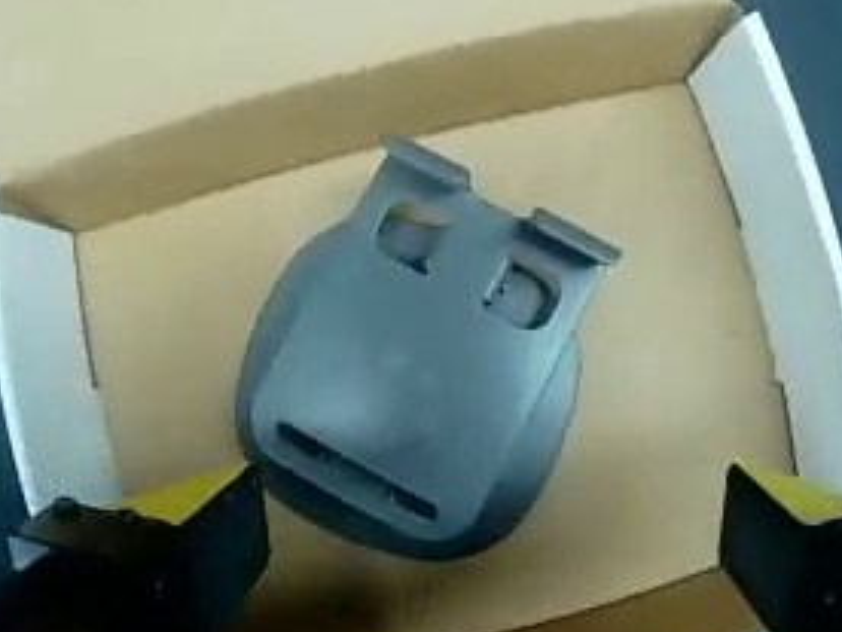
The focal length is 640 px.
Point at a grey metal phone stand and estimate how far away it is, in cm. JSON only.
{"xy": [410, 374], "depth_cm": 14.8}
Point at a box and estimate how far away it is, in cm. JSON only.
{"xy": [41, 370], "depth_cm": 13.3}
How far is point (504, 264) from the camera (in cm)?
15.5
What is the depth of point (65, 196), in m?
0.144
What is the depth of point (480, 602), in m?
0.158
